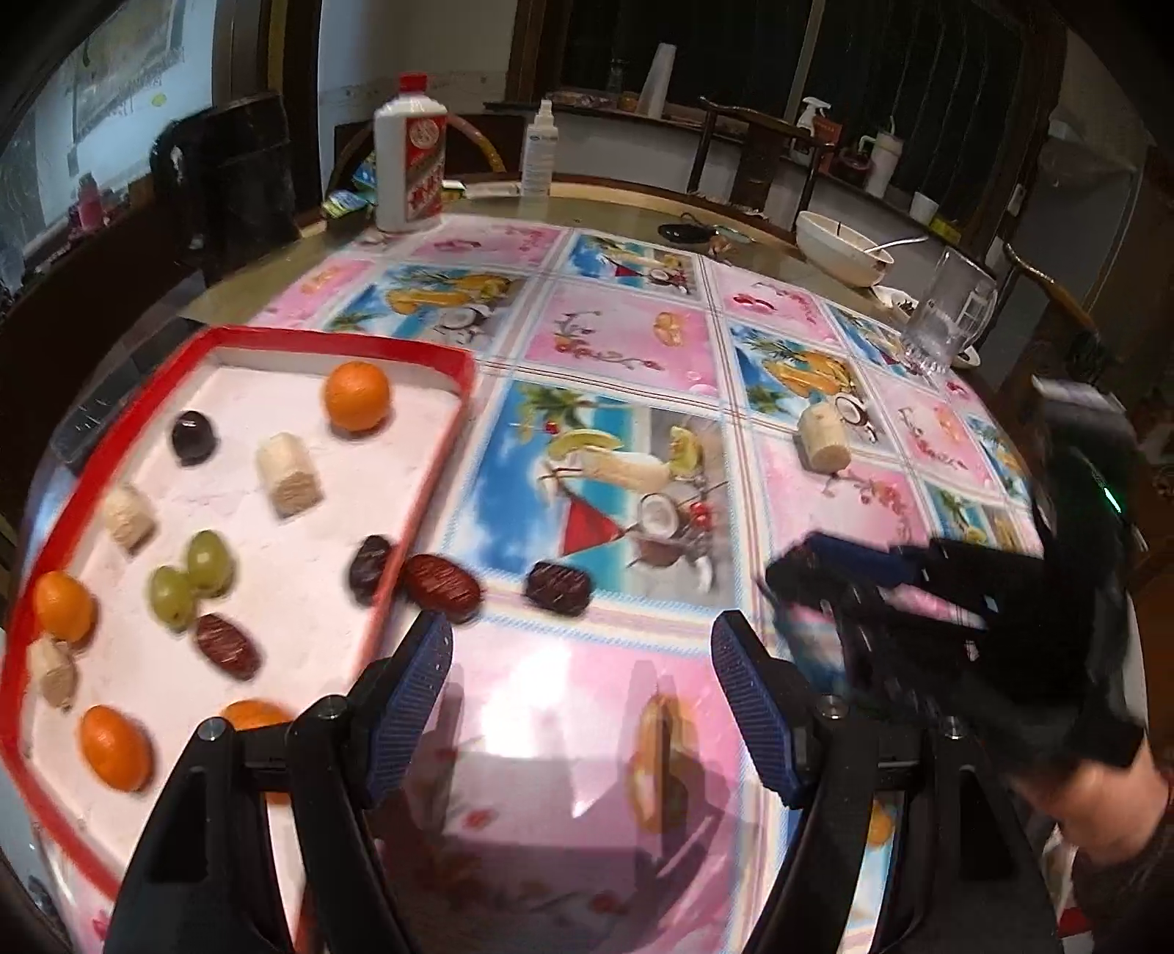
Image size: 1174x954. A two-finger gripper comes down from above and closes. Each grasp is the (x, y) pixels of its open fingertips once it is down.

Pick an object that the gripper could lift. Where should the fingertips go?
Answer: [[790, 417], [820, 477]]

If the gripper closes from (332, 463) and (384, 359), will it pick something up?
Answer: No

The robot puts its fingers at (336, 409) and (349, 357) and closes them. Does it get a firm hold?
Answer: No

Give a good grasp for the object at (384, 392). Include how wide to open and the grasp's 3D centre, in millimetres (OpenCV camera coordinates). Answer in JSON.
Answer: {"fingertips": [[304, 416], [420, 401]], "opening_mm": 64, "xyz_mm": [-113, -45, 209]}

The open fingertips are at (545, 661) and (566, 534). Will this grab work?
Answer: Yes

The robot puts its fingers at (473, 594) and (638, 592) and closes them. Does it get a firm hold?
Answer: No

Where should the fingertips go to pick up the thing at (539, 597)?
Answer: [[553, 638], [560, 554]]

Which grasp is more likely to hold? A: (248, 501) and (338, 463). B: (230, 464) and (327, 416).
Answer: A

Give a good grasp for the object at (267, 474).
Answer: [[251, 507], [335, 461]]

